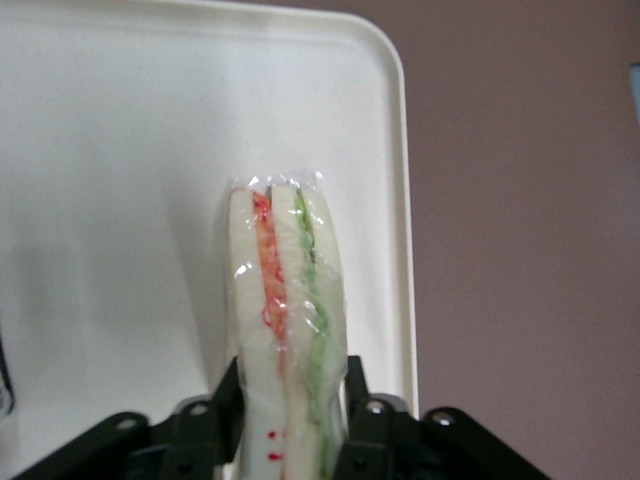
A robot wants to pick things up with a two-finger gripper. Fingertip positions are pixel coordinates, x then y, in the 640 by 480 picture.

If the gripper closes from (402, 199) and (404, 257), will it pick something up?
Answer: No

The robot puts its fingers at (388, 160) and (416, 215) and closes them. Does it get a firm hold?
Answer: No

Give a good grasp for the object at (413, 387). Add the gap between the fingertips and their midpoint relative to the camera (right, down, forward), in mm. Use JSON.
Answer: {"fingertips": [[387, 234], [419, 240]], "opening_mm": 21, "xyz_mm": [48, -2, 231]}

